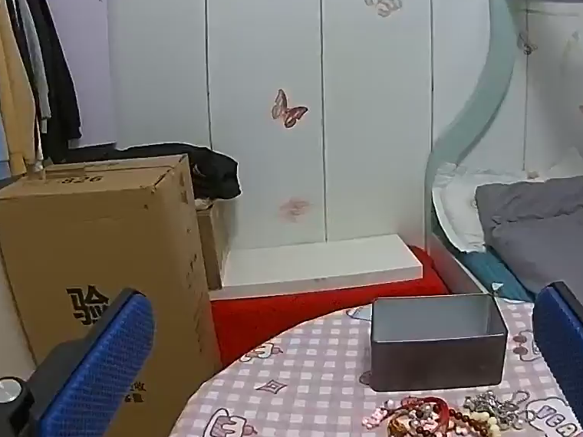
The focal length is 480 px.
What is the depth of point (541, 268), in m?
1.131
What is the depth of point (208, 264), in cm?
132.3
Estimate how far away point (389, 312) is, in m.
0.535
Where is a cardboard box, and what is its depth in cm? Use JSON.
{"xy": [211, 211], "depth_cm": 134.7}
